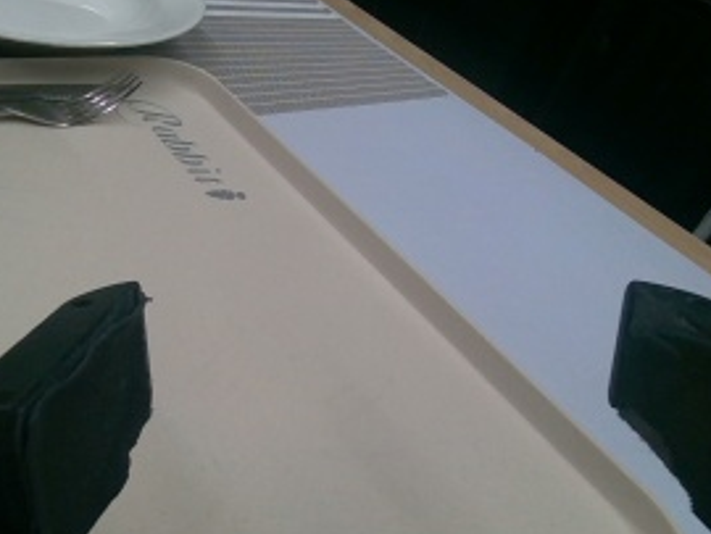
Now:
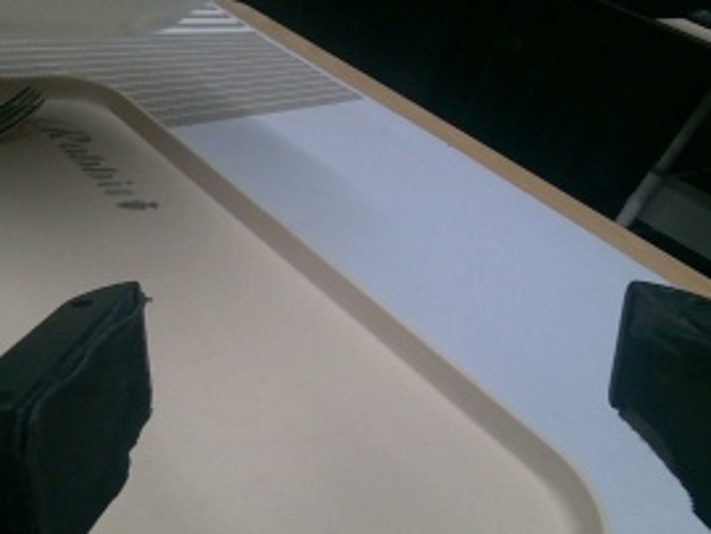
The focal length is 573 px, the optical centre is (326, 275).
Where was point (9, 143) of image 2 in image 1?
[105, 123]
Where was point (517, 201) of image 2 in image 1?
[604, 214]
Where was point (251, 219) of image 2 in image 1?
[336, 216]
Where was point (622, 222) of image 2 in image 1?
[701, 235]
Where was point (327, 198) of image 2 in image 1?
[410, 198]
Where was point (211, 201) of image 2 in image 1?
[297, 194]
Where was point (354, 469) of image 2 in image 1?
[432, 487]
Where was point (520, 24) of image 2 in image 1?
[608, 21]
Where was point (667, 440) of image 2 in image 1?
on the gripper
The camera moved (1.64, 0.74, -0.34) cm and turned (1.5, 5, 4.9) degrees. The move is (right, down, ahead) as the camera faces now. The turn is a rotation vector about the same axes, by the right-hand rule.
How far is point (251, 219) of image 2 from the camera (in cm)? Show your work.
Same point in image 1: (336, 216)
Lens distortion: small
Without the rotation = (336, 216) rotated by (-1.5, -5, -4.9) degrees = (282, 232)
Parallax in x = 282 - 251 = 31 px
Pixels from centre = 282 - 326 = -44 px
Depth = (focal length * move right - pixels from centre * move ahead) / parallax = (573 * 1.64 - (-44) * (-0.34)) / 31 = (939.72 - 14.96) / 31 = 924.76 / 31 = 29.8 cm
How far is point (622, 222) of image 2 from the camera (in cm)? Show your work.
Same point in image 1: (701, 235)
Lens distortion: small
Without the rotation = (701, 235) rotated by (-1.5, -5, -4.9) degrees = (629, 224)
Parallax in x = 629 - 622 = 7 px, too small to triangulate
Depth: about 162.2 cm
